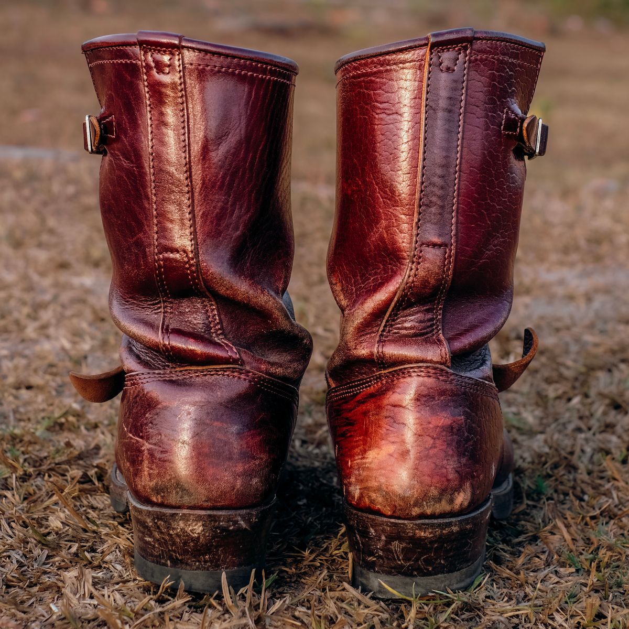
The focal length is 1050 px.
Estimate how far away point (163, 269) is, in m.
0.544
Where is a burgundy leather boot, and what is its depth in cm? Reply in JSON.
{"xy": [428, 296], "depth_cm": 54.7}
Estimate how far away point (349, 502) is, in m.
0.549
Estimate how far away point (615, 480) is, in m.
0.675
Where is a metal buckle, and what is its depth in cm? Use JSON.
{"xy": [537, 141], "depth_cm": 53.8}
